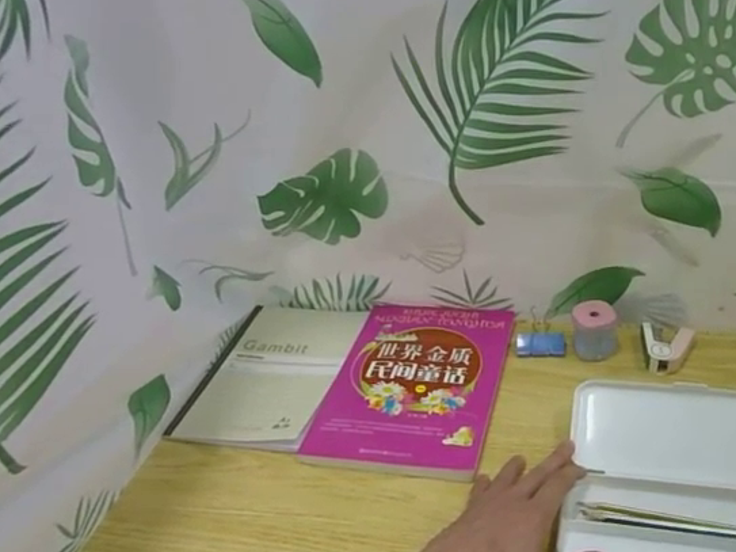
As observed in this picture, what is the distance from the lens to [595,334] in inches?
26.71

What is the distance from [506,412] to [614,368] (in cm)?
12.6

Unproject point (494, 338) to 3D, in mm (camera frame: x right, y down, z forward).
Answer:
(134, 75, 735)

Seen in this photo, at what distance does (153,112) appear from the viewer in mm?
615

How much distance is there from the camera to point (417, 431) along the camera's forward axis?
25.72 inches

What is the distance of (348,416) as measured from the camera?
68.5 centimetres

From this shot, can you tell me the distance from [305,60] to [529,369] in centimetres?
38.6

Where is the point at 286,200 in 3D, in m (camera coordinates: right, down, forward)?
(-0.074, -0.078, 0.689)

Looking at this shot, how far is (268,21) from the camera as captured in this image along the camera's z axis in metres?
0.56

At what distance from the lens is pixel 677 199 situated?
0.59 m

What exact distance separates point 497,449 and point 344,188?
1.027ft

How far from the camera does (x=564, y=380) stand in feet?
2.26

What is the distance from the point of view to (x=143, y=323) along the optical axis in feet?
1.98

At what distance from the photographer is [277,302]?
866 mm

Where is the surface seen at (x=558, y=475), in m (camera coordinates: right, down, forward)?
(0.153, 0.179, 0.549)

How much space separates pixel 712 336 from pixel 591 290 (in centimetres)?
14.0
